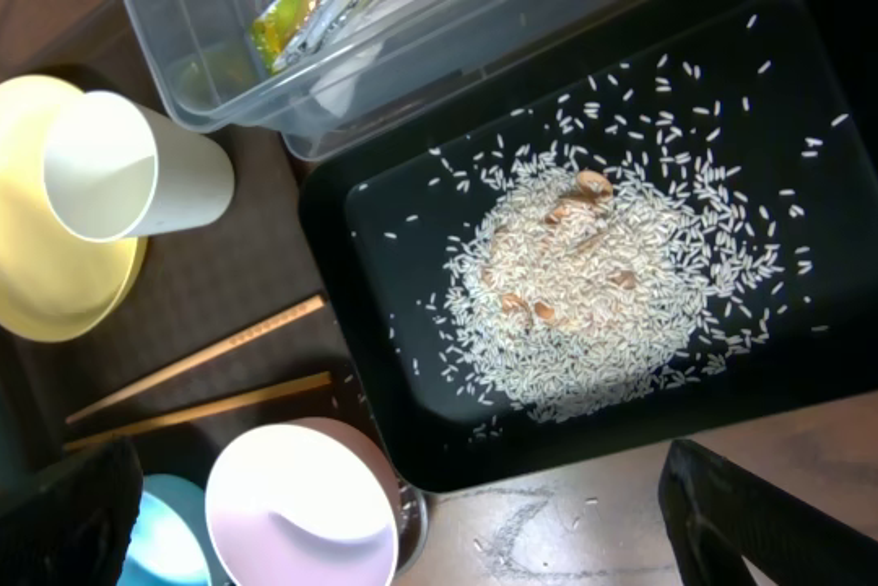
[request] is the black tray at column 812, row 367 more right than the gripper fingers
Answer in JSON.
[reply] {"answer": true}
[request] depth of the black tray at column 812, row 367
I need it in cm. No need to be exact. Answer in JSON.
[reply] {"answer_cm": 25}
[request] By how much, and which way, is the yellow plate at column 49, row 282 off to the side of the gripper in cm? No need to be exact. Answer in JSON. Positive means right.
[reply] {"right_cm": -26}
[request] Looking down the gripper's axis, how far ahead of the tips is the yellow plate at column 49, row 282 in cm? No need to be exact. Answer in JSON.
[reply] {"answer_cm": 28}
